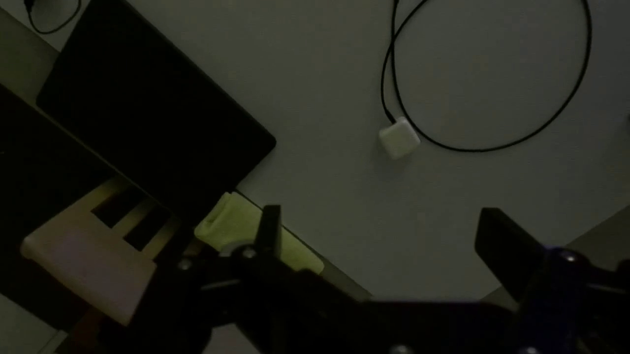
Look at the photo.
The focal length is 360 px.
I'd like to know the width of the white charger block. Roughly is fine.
4 cm
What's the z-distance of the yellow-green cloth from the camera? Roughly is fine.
55 cm
